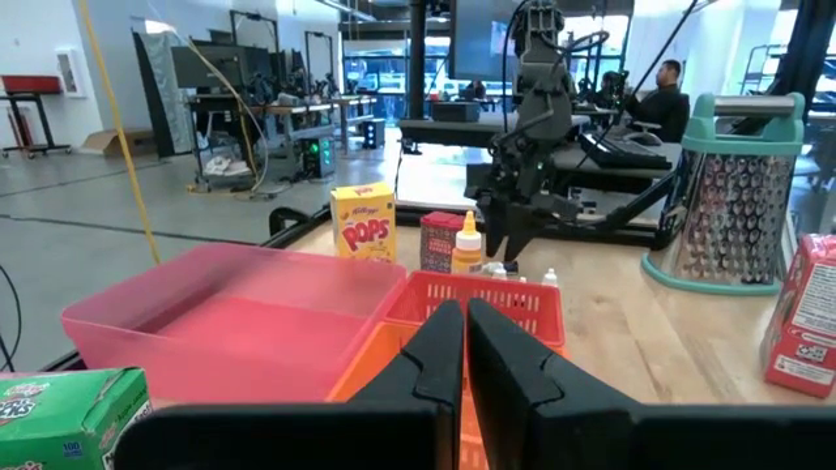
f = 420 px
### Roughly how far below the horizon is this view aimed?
19°

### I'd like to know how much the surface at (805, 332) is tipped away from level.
86°

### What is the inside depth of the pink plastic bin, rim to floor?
6.1 centimeters

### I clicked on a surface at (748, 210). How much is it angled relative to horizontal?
85°

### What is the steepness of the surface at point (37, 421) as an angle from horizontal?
18°

